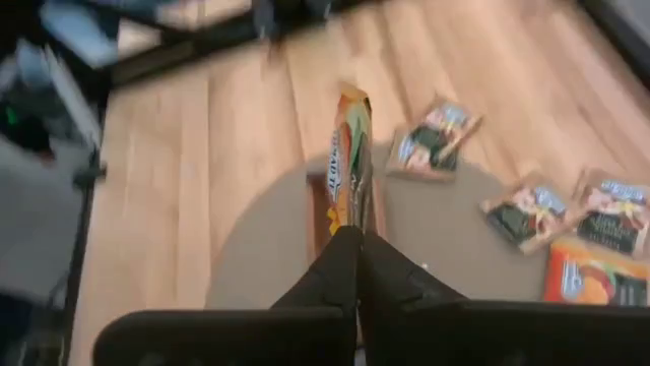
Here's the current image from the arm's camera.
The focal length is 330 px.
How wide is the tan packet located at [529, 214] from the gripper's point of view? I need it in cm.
~7.0 centimeters.
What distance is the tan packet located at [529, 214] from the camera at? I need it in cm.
~32.6 centimeters.
